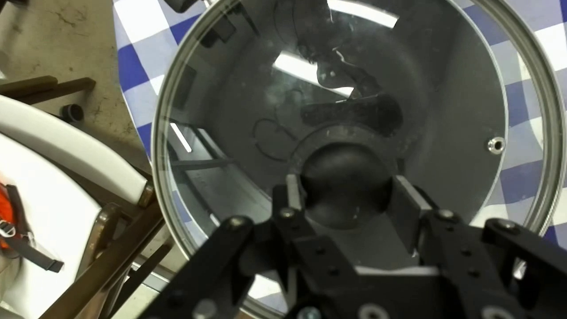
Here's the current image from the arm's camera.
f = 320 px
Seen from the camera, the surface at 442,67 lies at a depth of 19 cm.
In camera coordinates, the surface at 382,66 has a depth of 20 cm.
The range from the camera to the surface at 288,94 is 21 cm.
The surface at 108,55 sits 105 cm from the camera.
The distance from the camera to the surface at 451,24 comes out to 19 cm.
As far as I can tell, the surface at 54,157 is 70 cm from the camera.
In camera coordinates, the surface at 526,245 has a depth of 11 cm.
